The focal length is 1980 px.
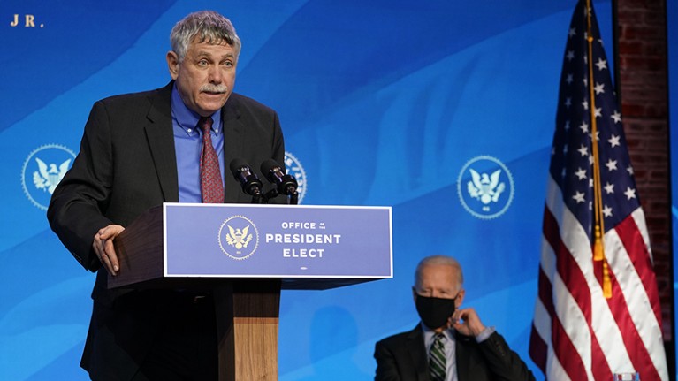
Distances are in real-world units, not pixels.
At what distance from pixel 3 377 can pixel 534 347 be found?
113 inches

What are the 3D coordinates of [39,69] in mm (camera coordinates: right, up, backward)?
(-1489, 602, -9836)

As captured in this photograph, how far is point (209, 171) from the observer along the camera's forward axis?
5.01 metres

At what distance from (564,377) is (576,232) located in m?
0.80

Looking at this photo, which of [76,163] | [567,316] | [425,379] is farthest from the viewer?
[567,316]

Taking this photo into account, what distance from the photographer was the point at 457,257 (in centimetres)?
1084

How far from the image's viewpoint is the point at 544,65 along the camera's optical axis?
1132 cm

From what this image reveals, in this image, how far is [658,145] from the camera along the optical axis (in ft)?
38.9

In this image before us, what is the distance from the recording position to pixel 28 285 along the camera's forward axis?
31.3 feet

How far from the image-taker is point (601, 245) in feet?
34.4

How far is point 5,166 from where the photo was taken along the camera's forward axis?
964 cm

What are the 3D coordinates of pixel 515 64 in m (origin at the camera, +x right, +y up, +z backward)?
(1.00, 0.72, -11.24)

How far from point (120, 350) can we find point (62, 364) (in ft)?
15.6

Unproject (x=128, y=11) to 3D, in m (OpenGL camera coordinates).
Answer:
(-1.08, 0.91, -10.12)

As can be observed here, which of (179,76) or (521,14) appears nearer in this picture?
(179,76)

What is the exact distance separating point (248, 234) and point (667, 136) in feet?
26.2

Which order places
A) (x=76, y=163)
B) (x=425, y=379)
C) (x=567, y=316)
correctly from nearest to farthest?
(x=76, y=163)
(x=425, y=379)
(x=567, y=316)

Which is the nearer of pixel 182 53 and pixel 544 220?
pixel 182 53

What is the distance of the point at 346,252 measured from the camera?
4.14 metres

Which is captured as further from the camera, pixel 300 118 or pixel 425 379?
pixel 300 118

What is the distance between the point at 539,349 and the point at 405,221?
993 mm

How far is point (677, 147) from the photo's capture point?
11.7 meters

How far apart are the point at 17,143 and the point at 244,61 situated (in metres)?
1.40
